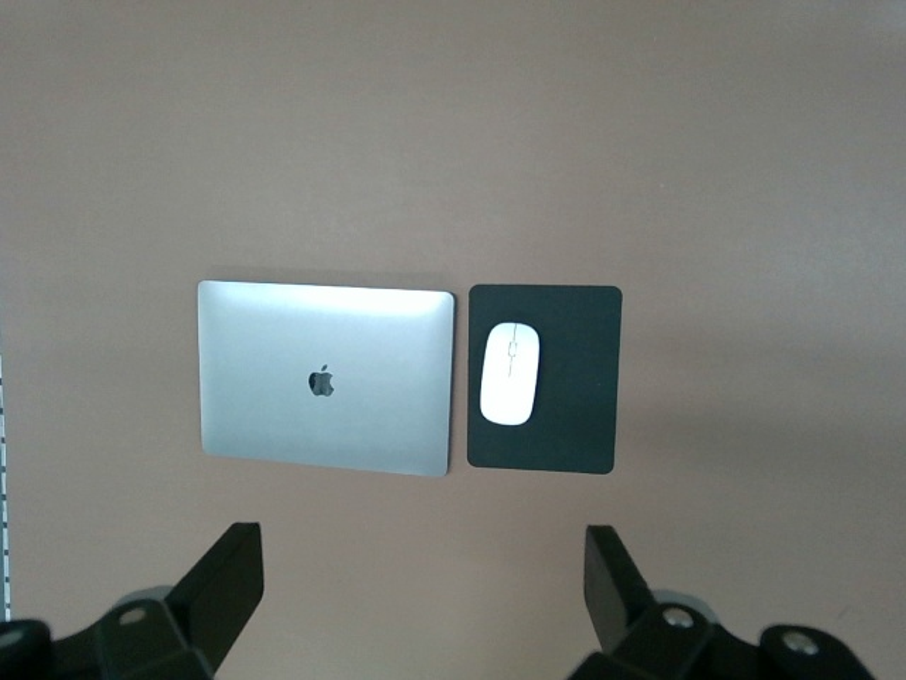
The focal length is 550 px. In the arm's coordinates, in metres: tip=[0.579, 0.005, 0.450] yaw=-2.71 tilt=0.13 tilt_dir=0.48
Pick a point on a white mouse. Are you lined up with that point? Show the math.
White mouse: pixel (514, 347)
Going straight down, the gripper lands at: (502, 364)
Offset right in the image ≈ 0.012 m
Offset up in the image ≈ 0.017 m
Image right, in the arm's axes = (cos(yaw), sin(yaw)) = (cos(-2.71), sin(-2.71)) = (-0.908, -0.418)
Image up, in the arm's axes = (-sin(yaw), cos(yaw)) = (0.418, -0.908)
Move = offset right * image right + offset up * image up = 0.012 * (-0.908, -0.418) + 0.017 * (0.418, -0.908) = (-0.004, -0.020) m
Goal = tip + move = (0.579, 0.005) + (-0.004, -0.020) = (0.575, -0.015) m
Distance to move = sqrt((-0.004)^2 + (-0.020)^2) = 0.02040 m
Lined up (within 0.02 m)? 0.02040 >= 0.02, so no
